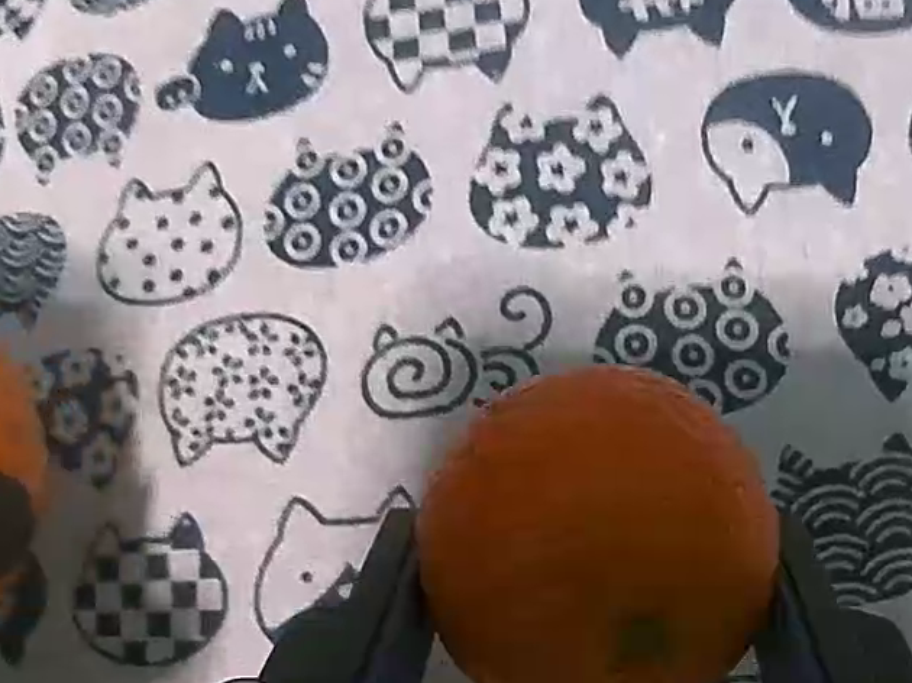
how wide the large orange @ (600, 539) is, in m? Just the number.
=> 0.041
